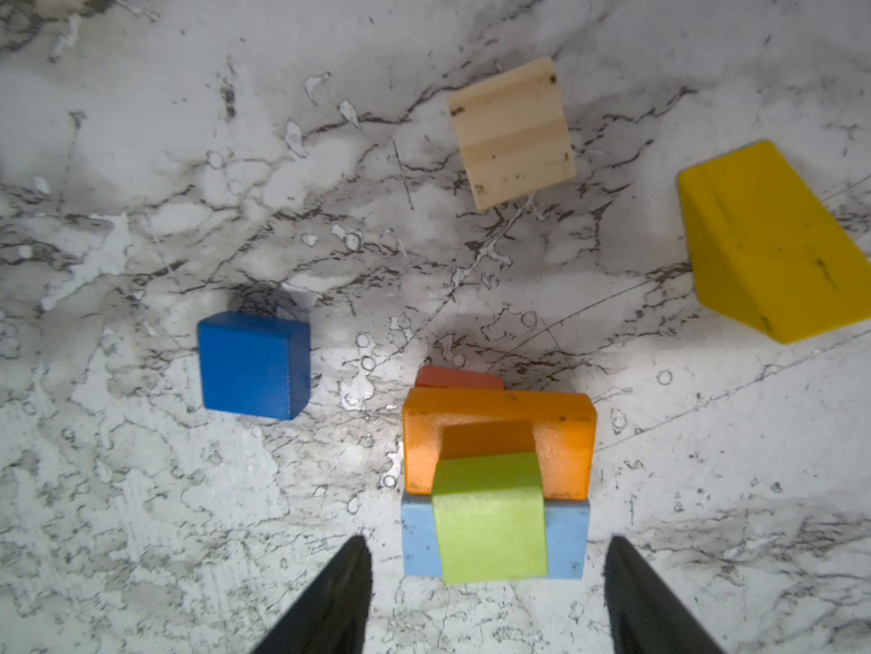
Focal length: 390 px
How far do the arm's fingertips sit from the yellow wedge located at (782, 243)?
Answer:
Around 10.9 cm, I'd say.
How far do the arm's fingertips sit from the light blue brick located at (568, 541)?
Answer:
Around 4.3 cm, I'd say.
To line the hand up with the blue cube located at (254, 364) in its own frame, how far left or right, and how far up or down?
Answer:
Move 7.5 cm left and 2.3 cm up.
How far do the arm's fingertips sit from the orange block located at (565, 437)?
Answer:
Around 4.0 cm, I'd say.
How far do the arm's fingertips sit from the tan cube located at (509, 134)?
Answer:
Around 10.3 cm, I'd say.
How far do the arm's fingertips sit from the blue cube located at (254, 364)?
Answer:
Around 9.2 cm, I'd say.
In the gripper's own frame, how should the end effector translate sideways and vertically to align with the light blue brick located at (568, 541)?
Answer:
You'd move 2.6 cm right and 2.5 cm down.
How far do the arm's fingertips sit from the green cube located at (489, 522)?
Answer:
Around 1.3 cm, I'd say.
